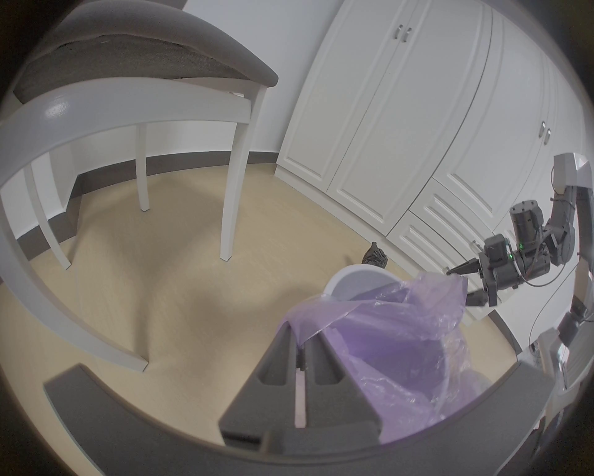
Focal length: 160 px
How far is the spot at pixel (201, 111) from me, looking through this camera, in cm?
12.7 centimetres
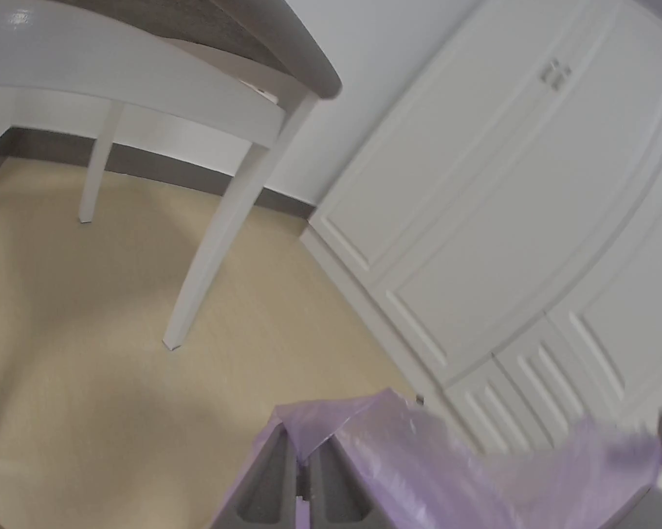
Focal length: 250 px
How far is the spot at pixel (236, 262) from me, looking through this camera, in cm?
66.6 centimetres
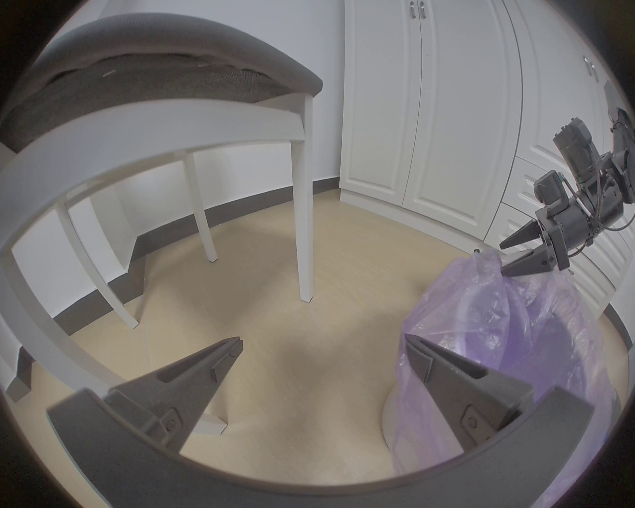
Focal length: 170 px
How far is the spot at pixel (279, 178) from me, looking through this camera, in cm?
90.7 centimetres
